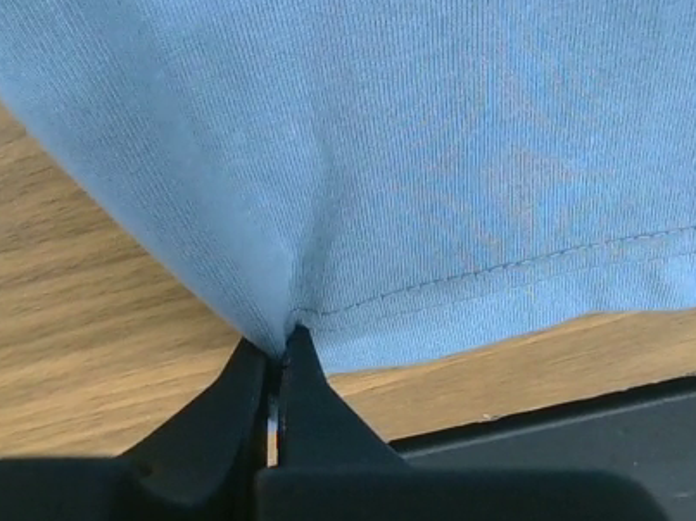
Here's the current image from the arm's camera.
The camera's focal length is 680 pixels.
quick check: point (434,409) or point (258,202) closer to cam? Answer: point (258,202)
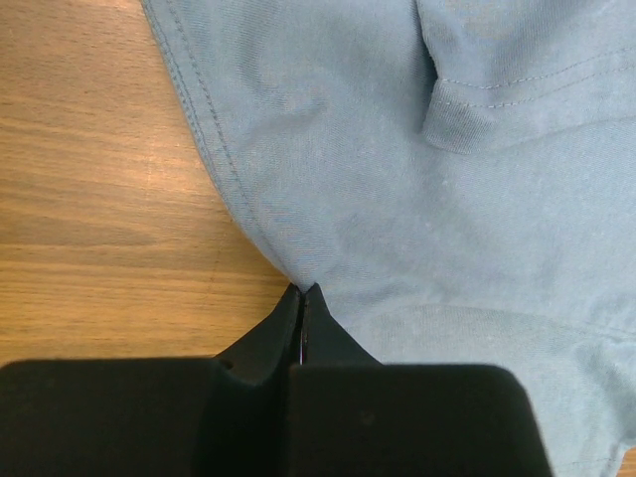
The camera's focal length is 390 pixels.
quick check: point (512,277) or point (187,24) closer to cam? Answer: point (187,24)
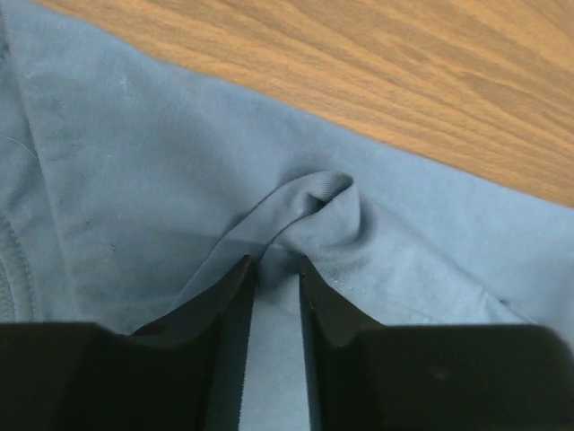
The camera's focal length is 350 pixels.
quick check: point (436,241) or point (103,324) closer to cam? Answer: point (103,324)
